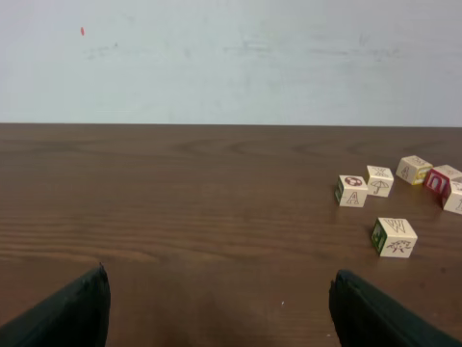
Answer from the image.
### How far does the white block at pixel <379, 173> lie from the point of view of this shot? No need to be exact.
Approx. 0.42 m

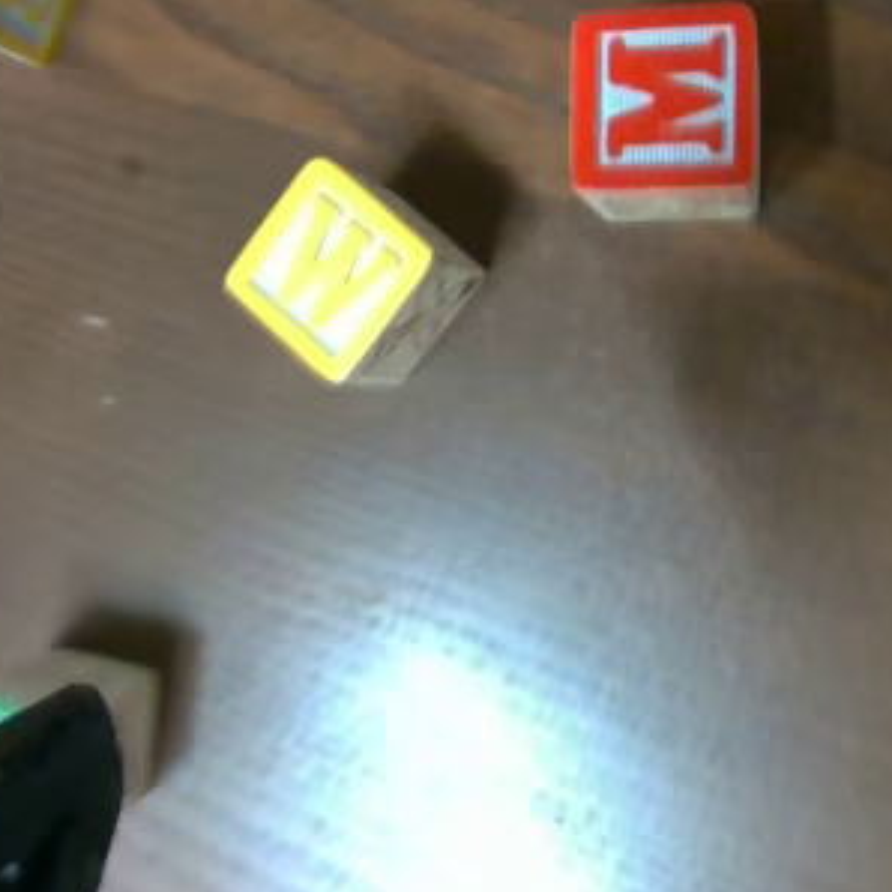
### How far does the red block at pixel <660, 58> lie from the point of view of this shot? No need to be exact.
Approx. 0.16 m

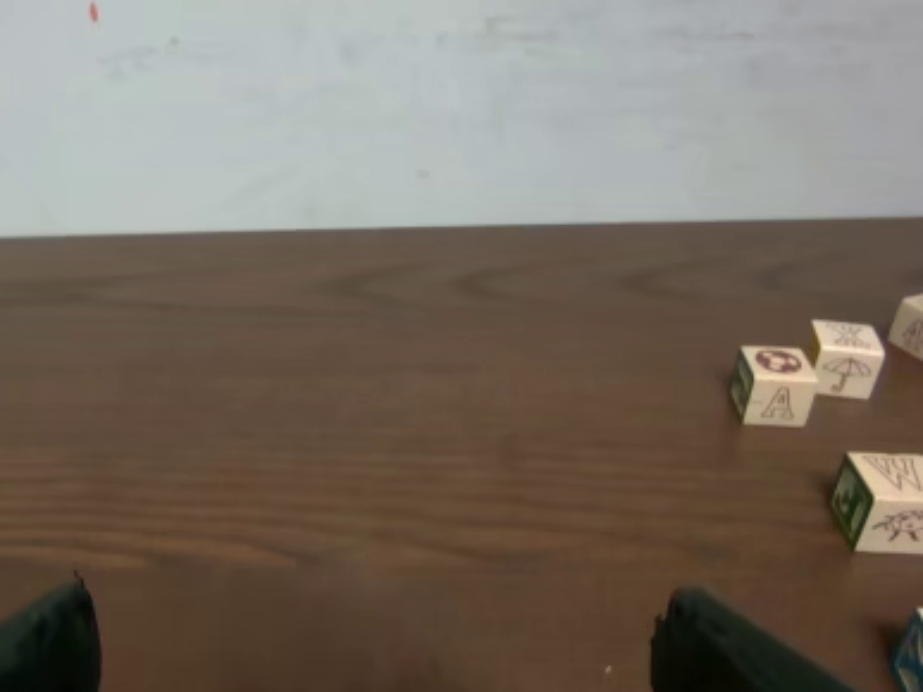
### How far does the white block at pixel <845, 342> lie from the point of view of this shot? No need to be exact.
Approx. 0.39 m

